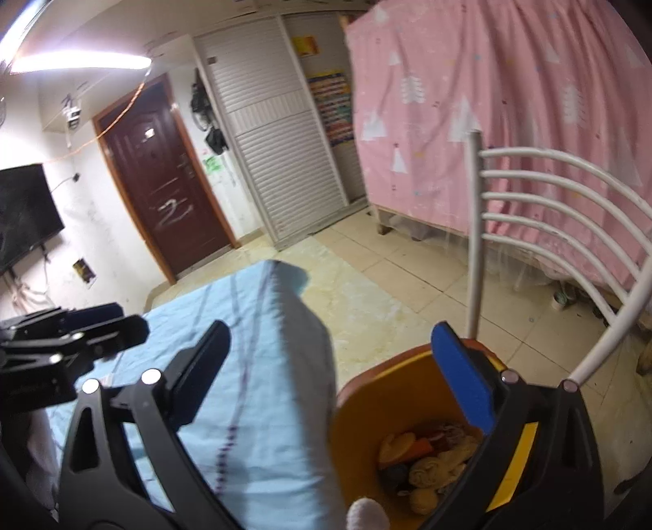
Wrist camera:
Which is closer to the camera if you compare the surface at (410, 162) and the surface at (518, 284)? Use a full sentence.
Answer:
Comparing the surface at (410, 162) and the surface at (518, 284), the smaller distance from the camera belongs to the surface at (518, 284).
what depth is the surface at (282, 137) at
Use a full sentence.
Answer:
The picture puts the surface at (282, 137) at a depth of 1.82 metres.
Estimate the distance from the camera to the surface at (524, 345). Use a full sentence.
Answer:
The camera is separated from the surface at (524, 345) by 0.76 metres.
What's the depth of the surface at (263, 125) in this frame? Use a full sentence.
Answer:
The z-distance from the camera to the surface at (263, 125) is 1.72 metres.
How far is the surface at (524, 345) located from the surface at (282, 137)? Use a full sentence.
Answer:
The distance from the surface at (524, 345) to the surface at (282, 137) is 2.07 metres.
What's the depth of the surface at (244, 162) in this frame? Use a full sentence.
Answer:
The depth at the surface at (244, 162) is 1.76 metres.
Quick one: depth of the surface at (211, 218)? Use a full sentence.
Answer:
The depth of the surface at (211, 218) is 2.39 metres.
